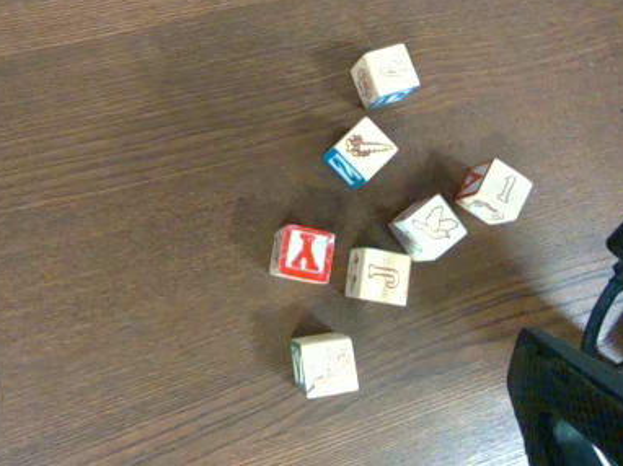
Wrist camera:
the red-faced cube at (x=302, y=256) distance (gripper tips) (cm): 21.9
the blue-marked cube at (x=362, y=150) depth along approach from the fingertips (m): 0.233
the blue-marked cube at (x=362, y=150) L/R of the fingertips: right
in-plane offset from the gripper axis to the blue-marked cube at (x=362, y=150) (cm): right: 6.7 / down: 6.1
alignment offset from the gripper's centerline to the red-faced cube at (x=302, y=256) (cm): right: 2.8 / down: 10.9
